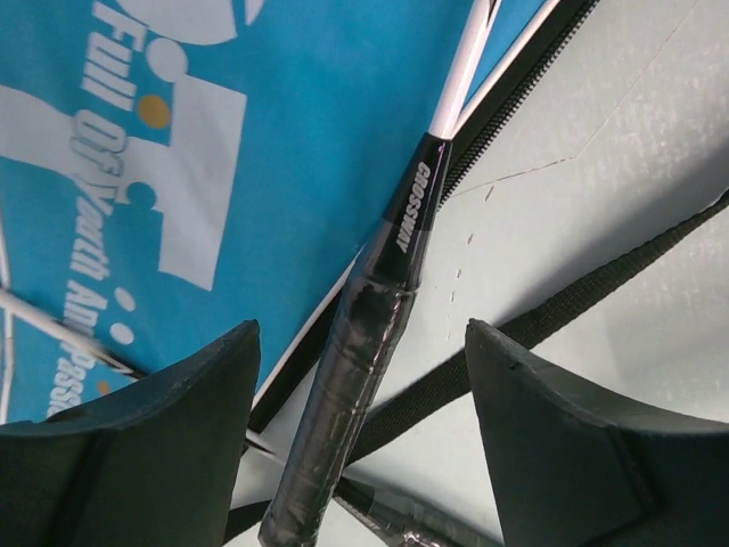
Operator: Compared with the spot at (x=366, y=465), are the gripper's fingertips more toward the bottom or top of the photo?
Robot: top
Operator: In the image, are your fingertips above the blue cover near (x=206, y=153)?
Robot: no
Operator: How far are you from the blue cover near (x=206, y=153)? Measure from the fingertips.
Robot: approximately 0.087 m
